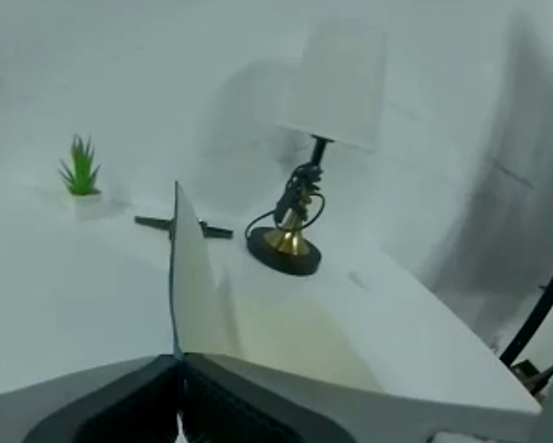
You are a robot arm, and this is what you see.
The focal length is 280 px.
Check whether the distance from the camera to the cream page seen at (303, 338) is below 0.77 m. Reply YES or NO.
YES
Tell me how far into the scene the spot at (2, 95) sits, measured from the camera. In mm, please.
About 314 mm
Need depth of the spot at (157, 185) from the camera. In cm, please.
About 48.8 cm
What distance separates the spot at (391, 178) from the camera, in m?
About 0.664 m
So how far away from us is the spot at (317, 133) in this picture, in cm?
About 37.6 cm
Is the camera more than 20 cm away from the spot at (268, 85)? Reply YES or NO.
YES
